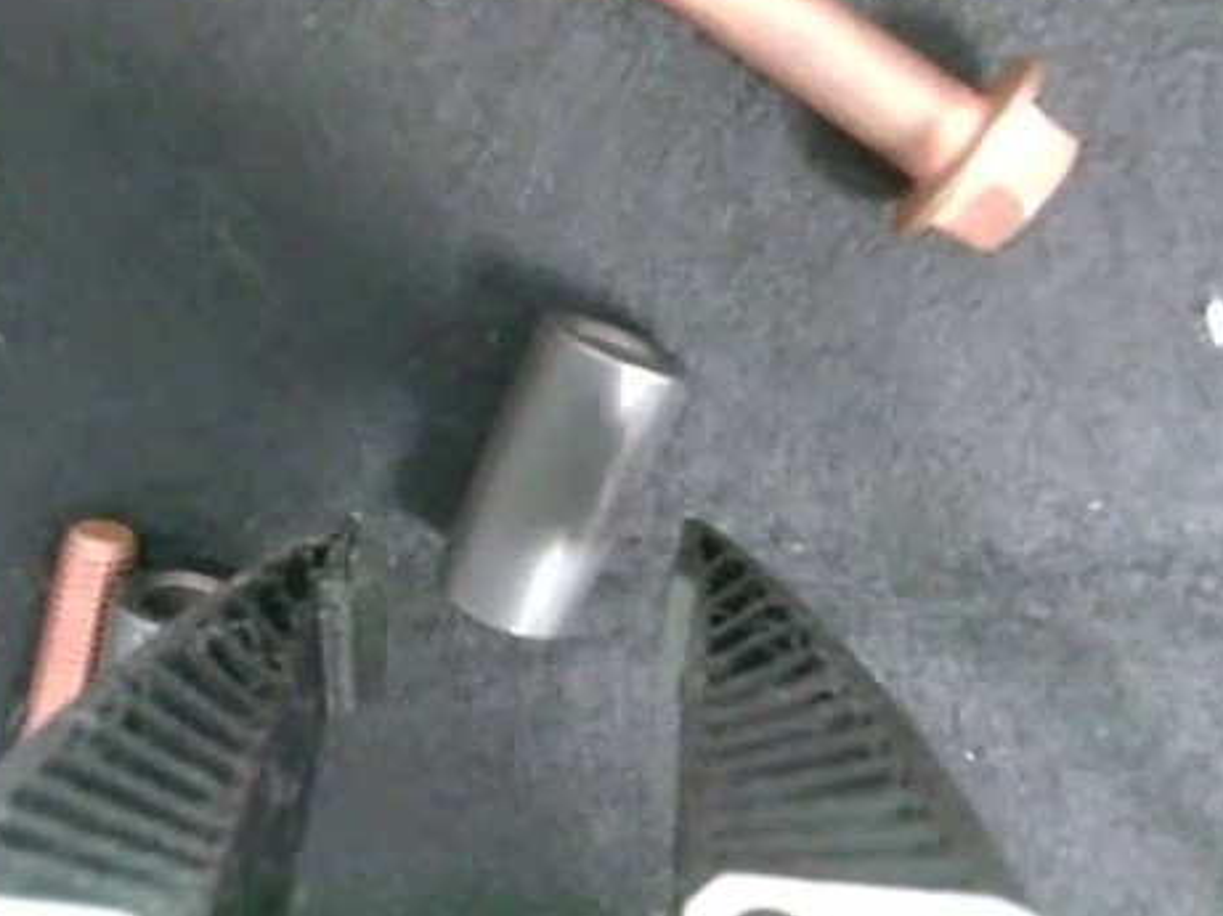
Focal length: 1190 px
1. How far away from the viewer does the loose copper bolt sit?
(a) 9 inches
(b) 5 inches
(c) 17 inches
(b)
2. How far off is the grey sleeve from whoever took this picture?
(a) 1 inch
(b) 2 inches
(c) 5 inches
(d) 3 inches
(c)
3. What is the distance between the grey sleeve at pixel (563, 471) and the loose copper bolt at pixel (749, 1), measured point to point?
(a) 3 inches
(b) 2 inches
(b)
